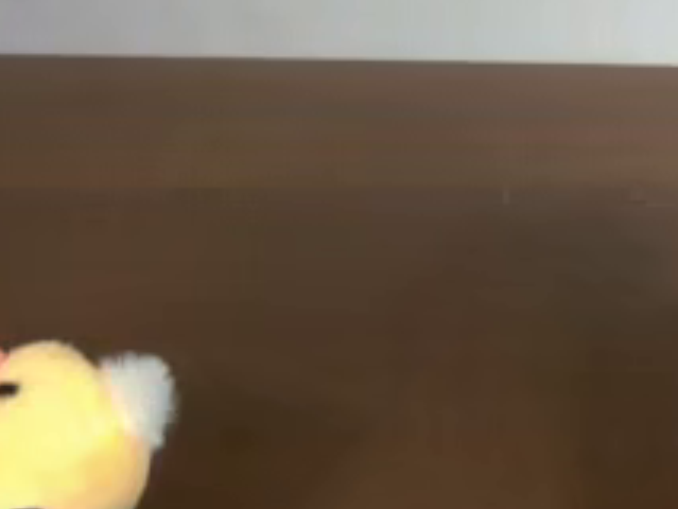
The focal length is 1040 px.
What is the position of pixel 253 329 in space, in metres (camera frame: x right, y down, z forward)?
(-0.030, 0.028, 0.415)

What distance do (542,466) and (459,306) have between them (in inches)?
3.64

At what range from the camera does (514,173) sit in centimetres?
51.1

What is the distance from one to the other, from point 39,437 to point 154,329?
0.157m

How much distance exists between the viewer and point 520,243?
1.503 ft

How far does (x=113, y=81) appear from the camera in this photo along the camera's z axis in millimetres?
601

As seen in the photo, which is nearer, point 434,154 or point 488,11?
point 434,154

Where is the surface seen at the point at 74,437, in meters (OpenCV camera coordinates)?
(-0.059, 0.042, 0.263)

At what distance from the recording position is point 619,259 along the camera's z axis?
17.57 inches

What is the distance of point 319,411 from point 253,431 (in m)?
0.023

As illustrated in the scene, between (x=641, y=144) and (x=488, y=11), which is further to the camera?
(x=488, y=11)

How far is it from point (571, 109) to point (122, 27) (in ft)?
0.851

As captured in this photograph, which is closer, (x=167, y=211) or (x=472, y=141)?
(x=167, y=211)

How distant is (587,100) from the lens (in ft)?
1.910

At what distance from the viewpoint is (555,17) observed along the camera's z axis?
23.97 inches

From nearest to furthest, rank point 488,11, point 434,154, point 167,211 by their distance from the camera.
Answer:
point 167,211
point 434,154
point 488,11

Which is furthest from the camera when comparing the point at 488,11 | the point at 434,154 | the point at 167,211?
the point at 488,11

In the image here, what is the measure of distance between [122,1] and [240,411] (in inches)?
12.63

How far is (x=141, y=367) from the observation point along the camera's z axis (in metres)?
0.277

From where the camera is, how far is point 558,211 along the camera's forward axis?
481 millimetres

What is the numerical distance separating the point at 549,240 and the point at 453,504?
163 millimetres

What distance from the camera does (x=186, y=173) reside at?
0.515m

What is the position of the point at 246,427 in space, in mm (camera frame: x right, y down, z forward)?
(-29, 58, 369)
